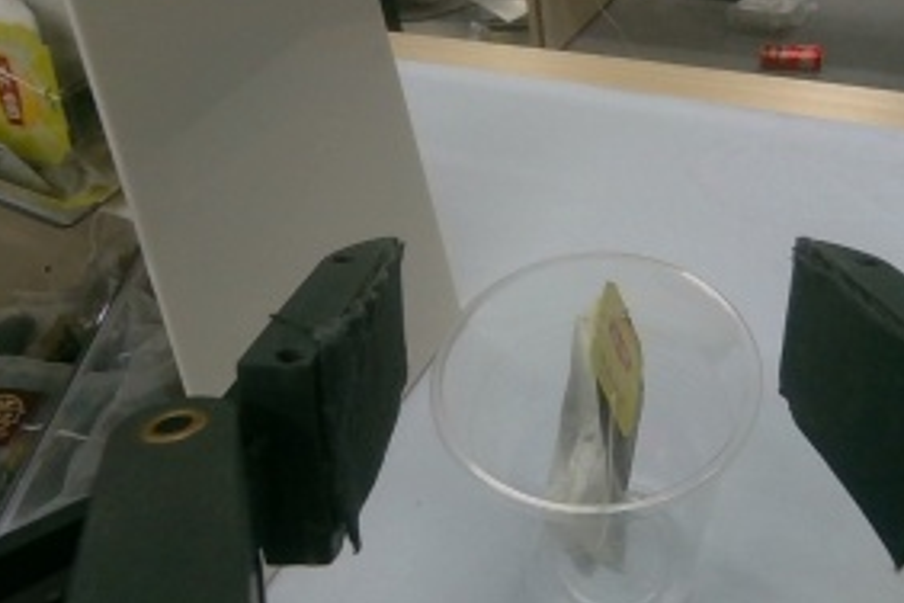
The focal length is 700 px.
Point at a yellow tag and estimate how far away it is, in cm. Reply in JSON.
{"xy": [613, 348], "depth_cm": 16.3}
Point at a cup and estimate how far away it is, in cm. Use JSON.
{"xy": [610, 550], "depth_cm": 14.4}
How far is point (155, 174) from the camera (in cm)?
15.1
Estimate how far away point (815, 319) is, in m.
0.09
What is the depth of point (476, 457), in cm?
14.6
